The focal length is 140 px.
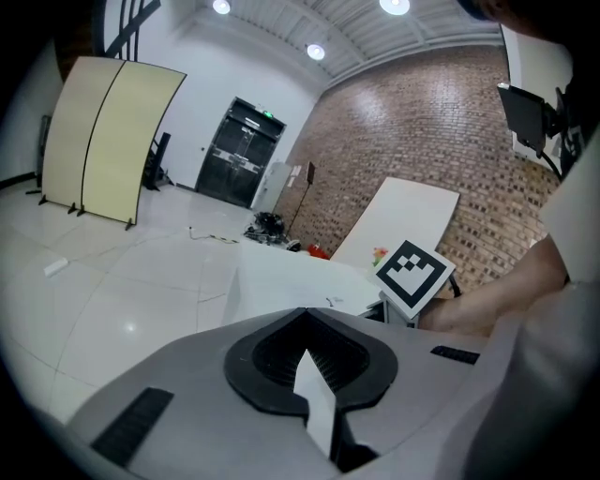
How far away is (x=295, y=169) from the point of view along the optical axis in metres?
3.846

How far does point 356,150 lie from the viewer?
2.161 m

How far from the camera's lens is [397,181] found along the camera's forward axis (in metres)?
1.456

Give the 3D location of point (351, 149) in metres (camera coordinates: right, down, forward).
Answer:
(0.878, -1.639, 2.273)

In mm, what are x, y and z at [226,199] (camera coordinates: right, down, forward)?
(-2593, -1351, 4380)

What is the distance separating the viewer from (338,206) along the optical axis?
2226 millimetres

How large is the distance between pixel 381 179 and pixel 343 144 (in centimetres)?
132.7

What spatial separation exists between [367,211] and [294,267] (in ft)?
4.765

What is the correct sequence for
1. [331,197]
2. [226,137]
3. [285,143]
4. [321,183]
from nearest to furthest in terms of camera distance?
[331,197] < [321,183] < [226,137] < [285,143]

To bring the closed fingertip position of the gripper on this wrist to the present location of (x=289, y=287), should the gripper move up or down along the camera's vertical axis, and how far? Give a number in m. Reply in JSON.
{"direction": "down", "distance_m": 0.069}

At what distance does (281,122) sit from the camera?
401.4 cm

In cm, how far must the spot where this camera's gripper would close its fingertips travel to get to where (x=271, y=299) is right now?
19.6

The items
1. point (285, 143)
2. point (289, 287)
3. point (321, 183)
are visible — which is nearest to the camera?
point (289, 287)

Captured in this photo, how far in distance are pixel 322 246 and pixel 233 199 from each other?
379.4cm

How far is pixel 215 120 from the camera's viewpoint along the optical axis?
3095 mm

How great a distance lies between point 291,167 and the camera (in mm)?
4045

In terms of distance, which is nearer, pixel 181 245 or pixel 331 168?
pixel 181 245

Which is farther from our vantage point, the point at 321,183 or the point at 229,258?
the point at 321,183

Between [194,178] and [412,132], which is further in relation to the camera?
[194,178]

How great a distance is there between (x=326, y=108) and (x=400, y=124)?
118.65 inches

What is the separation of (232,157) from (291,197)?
2.521 m

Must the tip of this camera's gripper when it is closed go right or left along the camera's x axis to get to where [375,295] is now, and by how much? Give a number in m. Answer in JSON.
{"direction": "right", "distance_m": 0.294}

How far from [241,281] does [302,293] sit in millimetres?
152

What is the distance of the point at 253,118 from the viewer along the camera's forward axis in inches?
142.88

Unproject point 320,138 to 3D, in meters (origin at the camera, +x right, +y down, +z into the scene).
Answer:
(0.445, -2.624, 3.225)

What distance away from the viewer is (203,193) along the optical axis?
395.1 centimetres

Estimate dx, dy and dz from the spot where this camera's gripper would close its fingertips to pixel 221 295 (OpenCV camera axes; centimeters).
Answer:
(-72.7, 45.1, 99.9)
